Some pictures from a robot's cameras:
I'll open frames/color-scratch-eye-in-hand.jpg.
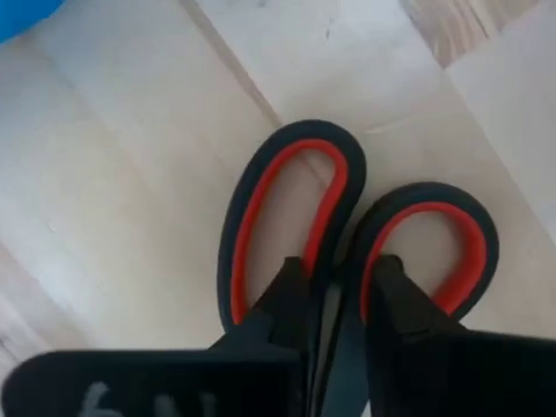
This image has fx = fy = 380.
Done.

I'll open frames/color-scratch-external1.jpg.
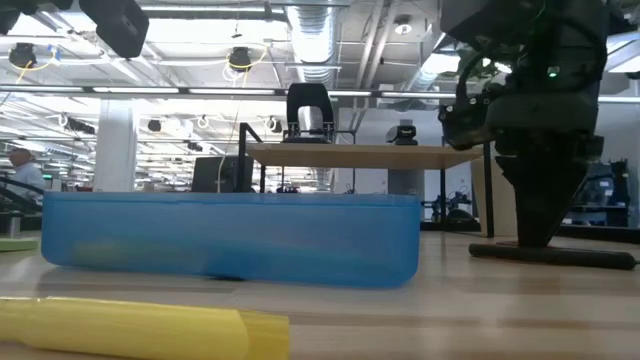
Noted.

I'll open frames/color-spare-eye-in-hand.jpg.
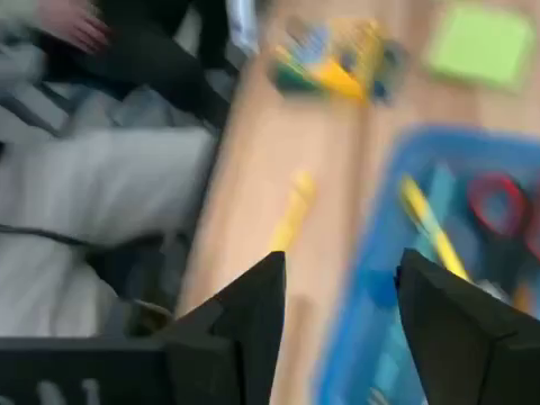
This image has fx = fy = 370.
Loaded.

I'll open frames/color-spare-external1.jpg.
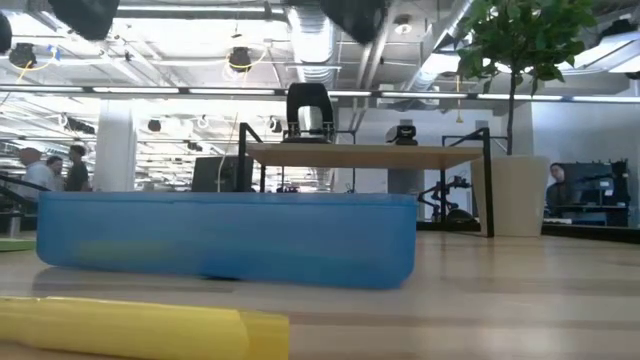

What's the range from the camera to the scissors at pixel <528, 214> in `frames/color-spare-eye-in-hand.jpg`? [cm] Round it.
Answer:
23
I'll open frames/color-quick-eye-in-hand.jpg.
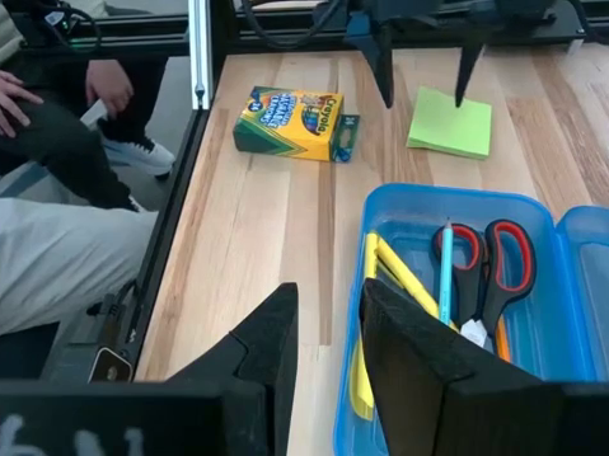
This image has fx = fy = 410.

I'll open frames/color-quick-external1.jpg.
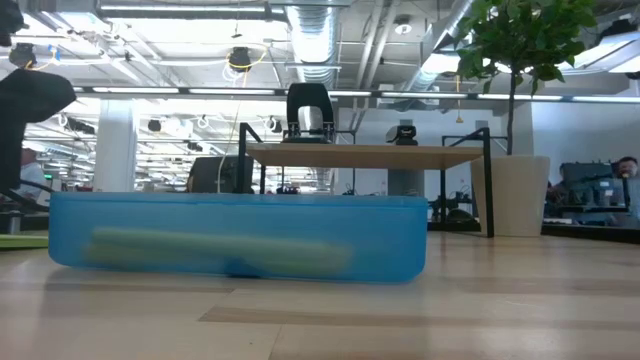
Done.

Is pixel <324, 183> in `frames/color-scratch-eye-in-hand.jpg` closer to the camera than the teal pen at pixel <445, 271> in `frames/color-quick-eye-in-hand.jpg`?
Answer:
Yes.
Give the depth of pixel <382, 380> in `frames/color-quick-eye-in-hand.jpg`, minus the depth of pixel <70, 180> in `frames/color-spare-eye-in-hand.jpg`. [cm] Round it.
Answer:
-59
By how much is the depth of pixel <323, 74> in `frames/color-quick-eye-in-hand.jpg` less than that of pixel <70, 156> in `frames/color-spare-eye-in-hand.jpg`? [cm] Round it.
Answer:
20
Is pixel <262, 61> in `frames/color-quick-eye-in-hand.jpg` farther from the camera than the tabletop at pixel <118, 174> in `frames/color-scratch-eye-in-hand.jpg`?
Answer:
Yes.
